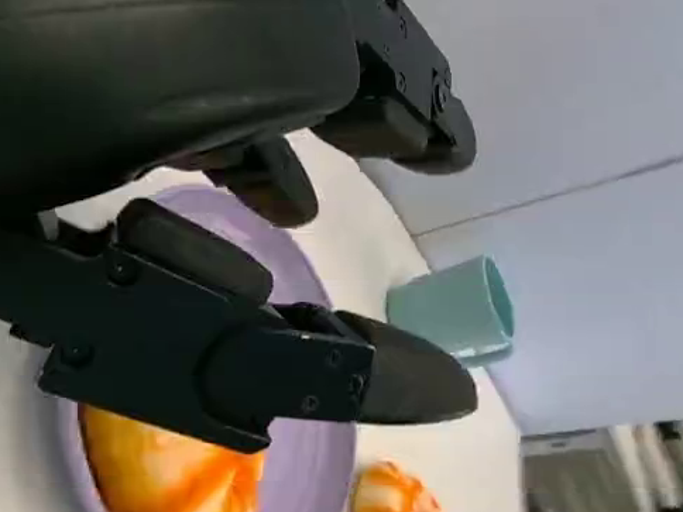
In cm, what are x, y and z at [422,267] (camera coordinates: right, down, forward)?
(9.0, 1.2, 61.5)

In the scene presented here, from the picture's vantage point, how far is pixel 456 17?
1.461ft

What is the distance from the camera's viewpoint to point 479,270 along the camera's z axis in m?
0.461

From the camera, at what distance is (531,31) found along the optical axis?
0.438 meters

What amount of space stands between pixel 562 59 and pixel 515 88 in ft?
0.143

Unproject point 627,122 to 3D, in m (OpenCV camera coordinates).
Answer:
(0.248, -0.117, 0.466)

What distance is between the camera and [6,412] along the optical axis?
20.6 cm

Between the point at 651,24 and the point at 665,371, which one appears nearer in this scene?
the point at 651,24

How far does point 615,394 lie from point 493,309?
348 mm

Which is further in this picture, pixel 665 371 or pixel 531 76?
pixel 665 371

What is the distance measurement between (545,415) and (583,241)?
0.977 feet

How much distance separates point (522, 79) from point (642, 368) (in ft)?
1.292

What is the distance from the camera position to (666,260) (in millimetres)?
544

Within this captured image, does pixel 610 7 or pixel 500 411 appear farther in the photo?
pixel 500 411

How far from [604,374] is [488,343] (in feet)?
0.955

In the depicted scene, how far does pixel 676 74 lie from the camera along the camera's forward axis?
431mm

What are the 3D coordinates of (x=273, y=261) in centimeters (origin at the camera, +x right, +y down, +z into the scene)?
(-4.2, 0.3, 34.7)

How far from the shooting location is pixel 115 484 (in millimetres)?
202

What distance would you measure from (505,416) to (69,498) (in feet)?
1.977

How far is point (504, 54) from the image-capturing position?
455 millimetres

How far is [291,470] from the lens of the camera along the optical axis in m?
0.316
